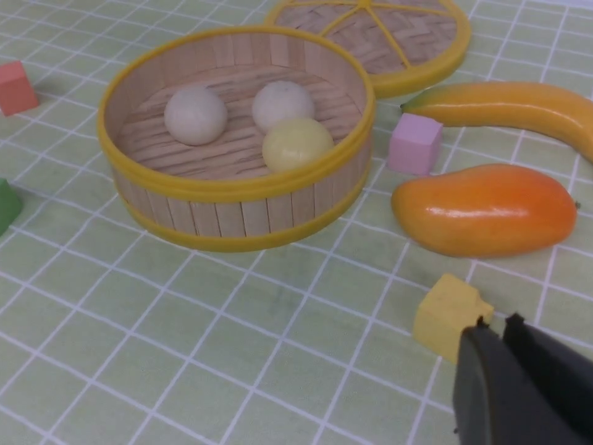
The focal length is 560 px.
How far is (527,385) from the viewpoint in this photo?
8.9 centimetres

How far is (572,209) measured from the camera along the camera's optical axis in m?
0.388

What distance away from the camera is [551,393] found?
3.47 inches

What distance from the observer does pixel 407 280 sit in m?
0.401

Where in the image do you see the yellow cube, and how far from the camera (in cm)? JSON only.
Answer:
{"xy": [446, 315], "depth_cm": 34.0}

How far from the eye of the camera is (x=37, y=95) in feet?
1.942

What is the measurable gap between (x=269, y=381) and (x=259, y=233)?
11.2 cm

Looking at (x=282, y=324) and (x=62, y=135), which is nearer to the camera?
(x=282, y=324)

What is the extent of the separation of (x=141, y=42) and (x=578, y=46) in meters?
0.481

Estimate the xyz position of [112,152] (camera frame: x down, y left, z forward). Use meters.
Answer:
(-0.052, 0.136, 0.413)

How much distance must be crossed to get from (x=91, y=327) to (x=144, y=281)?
4.9 centimetres

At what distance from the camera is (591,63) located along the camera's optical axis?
1.903ft

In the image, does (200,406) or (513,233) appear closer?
(200,406)

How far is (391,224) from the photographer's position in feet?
1.445

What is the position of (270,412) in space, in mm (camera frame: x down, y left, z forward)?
(115, 15, 337)

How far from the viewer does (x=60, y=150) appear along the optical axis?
1.715 ft

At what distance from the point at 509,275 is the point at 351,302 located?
0.373 feet

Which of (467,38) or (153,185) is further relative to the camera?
(467,38)
